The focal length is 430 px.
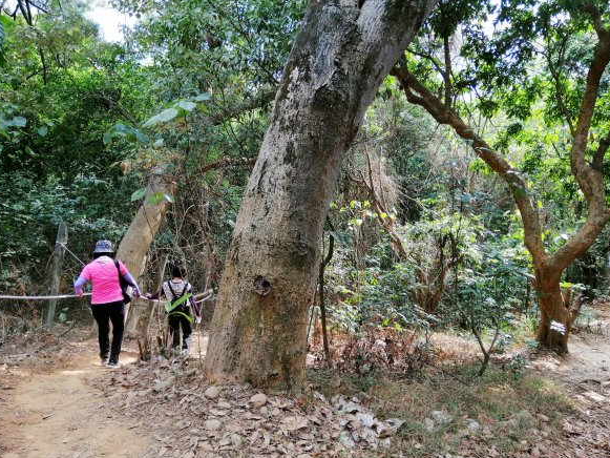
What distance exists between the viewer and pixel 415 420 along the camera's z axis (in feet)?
13.2

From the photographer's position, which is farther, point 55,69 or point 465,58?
point 55,69

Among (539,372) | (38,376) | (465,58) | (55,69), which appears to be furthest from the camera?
(55,69)

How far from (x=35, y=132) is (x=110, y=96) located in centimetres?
207

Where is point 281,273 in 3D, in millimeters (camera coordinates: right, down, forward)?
(-181, 350, 3411)

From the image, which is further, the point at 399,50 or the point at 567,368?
the point at 567,368

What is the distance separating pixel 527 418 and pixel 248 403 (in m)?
3.23

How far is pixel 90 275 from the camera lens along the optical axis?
549cm

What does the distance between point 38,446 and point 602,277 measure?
20.0 meters

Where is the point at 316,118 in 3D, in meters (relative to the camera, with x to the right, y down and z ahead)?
(0.09, -0.91, 3.55)

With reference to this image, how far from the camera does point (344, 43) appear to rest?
143 inches

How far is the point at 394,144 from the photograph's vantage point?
43.5 feet

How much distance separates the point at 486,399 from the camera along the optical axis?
200 inches

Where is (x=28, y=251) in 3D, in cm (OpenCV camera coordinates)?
(-578, 47, 906)

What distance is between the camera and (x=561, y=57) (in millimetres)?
8295

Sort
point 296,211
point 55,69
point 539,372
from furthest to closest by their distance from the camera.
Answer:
point 55,69
point 539,372
point 296,211

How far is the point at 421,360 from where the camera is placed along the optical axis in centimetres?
589

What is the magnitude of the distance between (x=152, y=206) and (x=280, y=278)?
613 cm

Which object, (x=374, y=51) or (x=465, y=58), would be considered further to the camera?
(x=465, y=58)

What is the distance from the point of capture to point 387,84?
7.70m

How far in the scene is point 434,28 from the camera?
24.7ft

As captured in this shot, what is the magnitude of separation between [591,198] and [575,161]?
0.72m

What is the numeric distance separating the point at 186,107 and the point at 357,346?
3.81m
